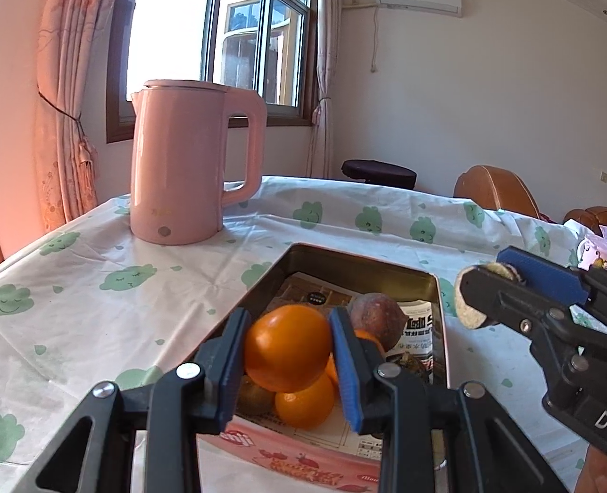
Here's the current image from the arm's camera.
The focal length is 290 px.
How much distance separates the camera from the orange at pixel (286, 353)?
A: 0.10 m
B: 0.20 m
Answer: A
Distance of the tin at pixel (439, 326) from the lens?
A: 0.12 m
B: 0.20 m
Answer: B
0.32 m — is the spot at (511, 374) closer than that to the camera?
A: No
B: Yes
Answer: B
Tell me the distance from the camera to the spot at (112, 106).
A: 0.78 m
B: 0.48 m
Answer: A
Tell me the distance from the viewpoint to the spot at (228, 94).
A: 0.48 m
B: 0.33 m
Answer: B
How far apart, point to point, are the orange at pixel (286, 353) and the tin at pixel (439, 326)?
A: 0.05 m
B: 0.09 m
C: 0.15 m
Answer: C
How far away does the spot at (480, 83) sit from the point where this was shot?
A: 2.90 m
B: 1.84 m
Answer: B
what is distance of the spot at (480, 203) to the camera
A: 1.43 m
B: 0.55 m
C: 0.89 m
Answer: A
